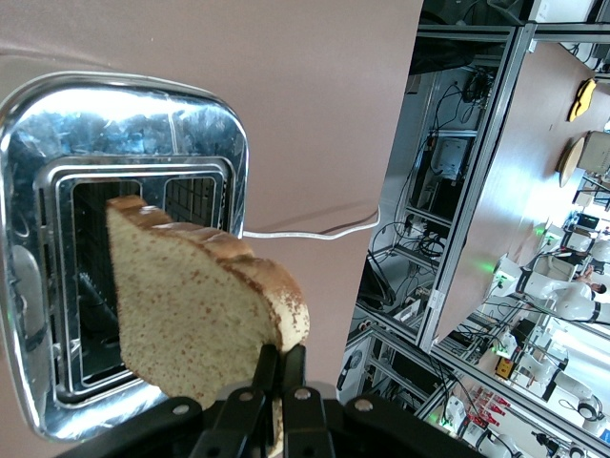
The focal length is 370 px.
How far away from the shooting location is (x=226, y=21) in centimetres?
40.3

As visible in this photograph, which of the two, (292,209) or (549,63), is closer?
(292,209)

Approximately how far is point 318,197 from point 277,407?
50.0 centimetres

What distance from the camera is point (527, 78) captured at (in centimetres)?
114.4

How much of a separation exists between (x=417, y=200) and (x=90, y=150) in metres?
2.296

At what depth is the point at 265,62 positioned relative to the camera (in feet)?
1.496

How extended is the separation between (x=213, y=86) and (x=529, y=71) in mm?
1119

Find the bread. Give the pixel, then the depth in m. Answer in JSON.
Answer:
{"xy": [195, 309], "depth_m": 0.177}

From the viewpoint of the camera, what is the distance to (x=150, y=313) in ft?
0.644

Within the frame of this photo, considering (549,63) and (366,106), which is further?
(549,63)

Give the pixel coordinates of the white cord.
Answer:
(303, 234)

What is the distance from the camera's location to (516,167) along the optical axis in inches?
54.88

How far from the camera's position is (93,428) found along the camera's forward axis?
0.254 m

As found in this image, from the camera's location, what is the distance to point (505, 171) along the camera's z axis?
52.25 inches

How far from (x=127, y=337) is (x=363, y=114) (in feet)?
1.736

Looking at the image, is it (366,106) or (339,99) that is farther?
(366,106)

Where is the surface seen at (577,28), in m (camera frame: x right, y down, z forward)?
(0.756, -0.567, 1.027)

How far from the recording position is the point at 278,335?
146 millimetres

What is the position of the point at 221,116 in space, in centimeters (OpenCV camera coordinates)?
(-5.6, -7.4, 24.0)
